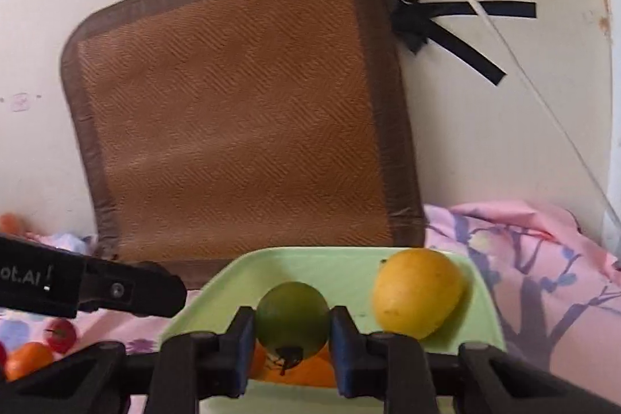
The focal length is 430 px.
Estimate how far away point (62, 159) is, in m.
0.513
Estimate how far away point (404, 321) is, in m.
0.250
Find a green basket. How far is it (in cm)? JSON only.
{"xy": [343, 275], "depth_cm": 32.2}
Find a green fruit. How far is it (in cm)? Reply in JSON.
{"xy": [292, 314], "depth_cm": 13.4}
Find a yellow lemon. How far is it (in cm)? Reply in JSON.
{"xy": [419, 286], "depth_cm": 25.1}
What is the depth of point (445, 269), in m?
0.255
